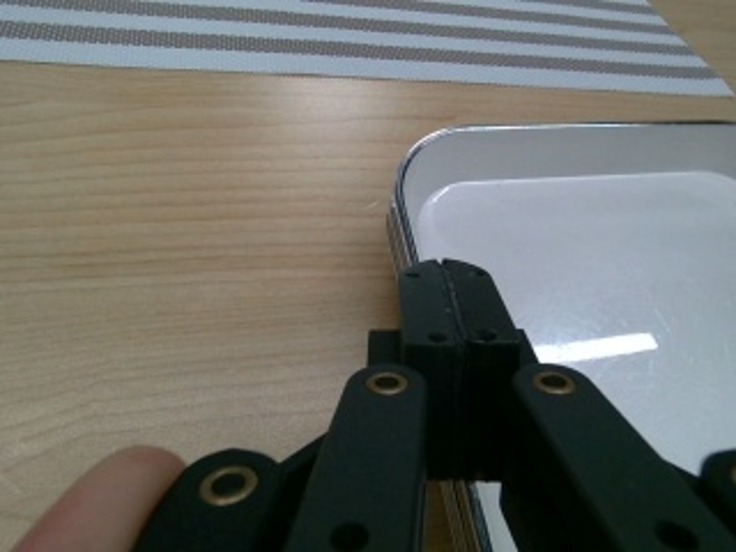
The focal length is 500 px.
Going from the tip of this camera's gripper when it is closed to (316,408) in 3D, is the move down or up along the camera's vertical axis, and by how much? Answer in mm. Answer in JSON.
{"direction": "down", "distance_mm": 27}

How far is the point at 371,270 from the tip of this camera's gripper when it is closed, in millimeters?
50

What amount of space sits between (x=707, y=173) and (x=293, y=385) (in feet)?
0.610

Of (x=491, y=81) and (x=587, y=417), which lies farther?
(x=491, y=81)

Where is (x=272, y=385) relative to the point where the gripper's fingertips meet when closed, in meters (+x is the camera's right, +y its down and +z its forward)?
(-0.041, 0.021, 0.021)

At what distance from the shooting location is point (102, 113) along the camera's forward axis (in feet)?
0.591

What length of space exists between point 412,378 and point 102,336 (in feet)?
0.321

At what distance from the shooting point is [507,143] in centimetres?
17.6

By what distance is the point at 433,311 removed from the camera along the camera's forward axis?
86 mm

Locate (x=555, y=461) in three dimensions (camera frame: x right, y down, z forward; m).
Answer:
(0.023, 0.023, 0.059)

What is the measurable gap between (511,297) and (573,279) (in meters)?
0.025

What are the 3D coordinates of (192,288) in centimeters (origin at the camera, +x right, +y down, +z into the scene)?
(-5.0, 0.4, 14.7)

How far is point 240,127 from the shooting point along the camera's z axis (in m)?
0.187

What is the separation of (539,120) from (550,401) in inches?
7.24

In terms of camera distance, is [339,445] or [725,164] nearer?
[339,445]

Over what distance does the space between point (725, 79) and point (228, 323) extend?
1.001 feet

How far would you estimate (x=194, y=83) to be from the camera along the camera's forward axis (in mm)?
197

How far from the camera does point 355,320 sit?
0.486 feet

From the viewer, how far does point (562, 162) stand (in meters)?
0.186

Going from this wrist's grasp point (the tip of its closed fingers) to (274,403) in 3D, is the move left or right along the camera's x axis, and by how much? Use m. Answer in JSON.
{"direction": "left", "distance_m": 0.040}

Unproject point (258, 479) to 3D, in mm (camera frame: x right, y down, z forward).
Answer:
(-13, 25, 61)

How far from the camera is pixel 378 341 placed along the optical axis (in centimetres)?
8.9

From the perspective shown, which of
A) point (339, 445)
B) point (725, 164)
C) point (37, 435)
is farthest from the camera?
point (725, 164)

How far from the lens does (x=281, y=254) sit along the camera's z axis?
15.8 centimetres

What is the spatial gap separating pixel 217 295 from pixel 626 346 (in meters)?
0.128

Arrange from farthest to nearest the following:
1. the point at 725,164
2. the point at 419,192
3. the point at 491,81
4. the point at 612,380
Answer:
1. the point at 491,81
2. the point at 725,164
3. the point at 419,192
4. the point at 612,380

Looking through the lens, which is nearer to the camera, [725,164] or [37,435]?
[37,435]
